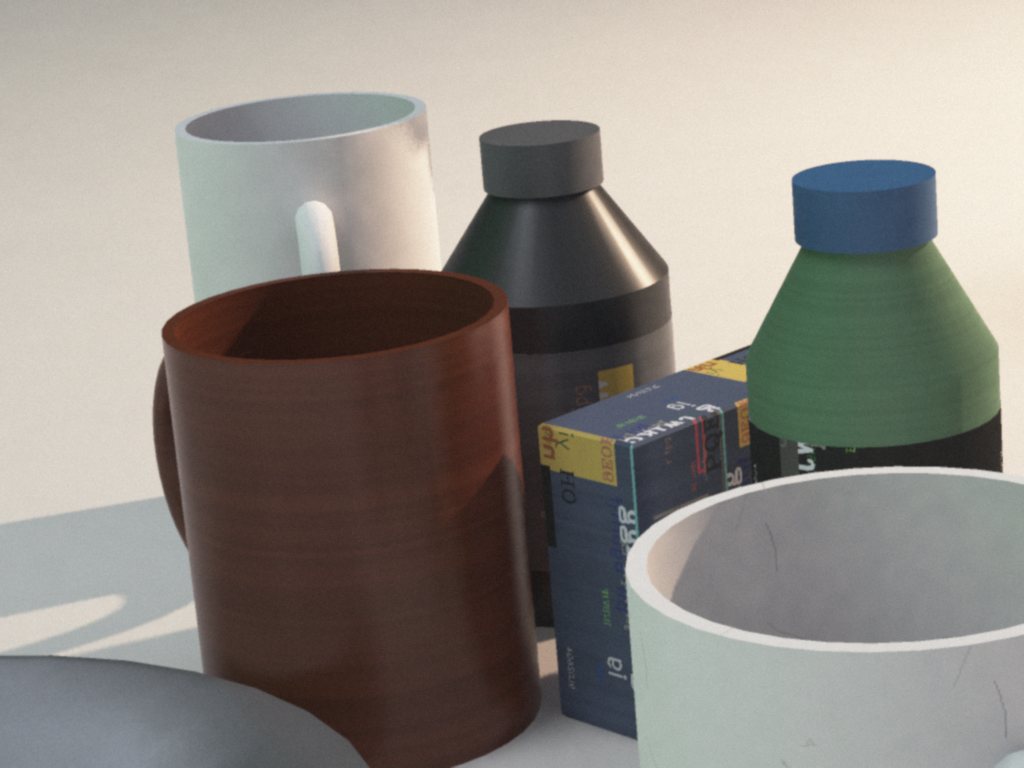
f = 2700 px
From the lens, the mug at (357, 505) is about 57.7 centimetres away.
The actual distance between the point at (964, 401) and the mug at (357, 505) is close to 13.0 centimetres.
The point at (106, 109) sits 141.8 centimetres from the camera.
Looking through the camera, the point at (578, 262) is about 65.3 centimetres away.
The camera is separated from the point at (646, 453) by 58.3 centimetres.
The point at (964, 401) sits 55.6 centimetres from the camera.
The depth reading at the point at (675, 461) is 59.0 centimetres.
